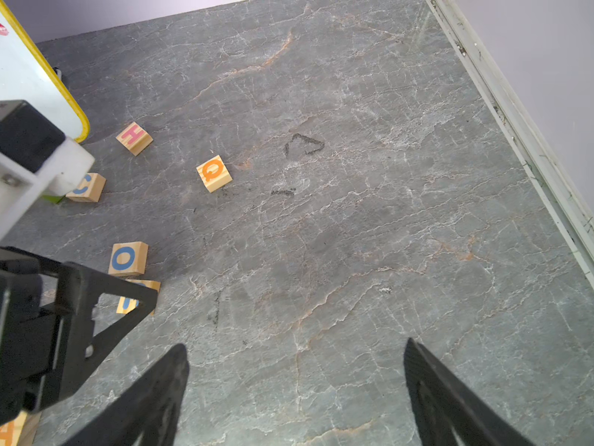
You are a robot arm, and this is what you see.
1. Find the true width of the block located at (212, 171).
roughly 0.030 m
2. Quick one: depth of the block located at (212, 171)?
About 0.289 m from the camera.
